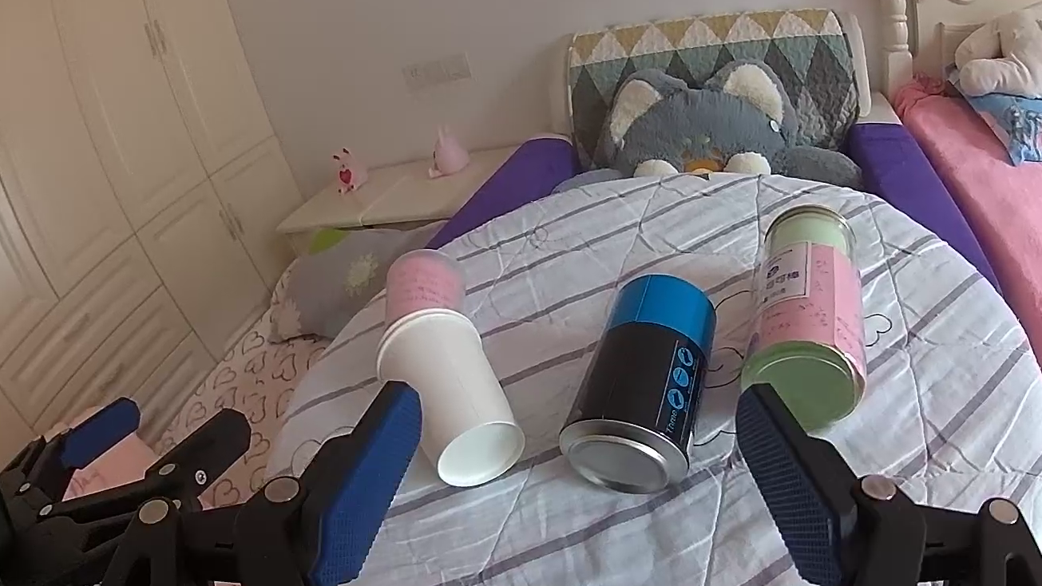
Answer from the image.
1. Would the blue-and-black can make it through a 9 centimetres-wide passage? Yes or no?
Yes.
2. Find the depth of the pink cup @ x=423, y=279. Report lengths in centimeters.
36.7
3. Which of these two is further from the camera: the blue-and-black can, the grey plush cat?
grey plush cat
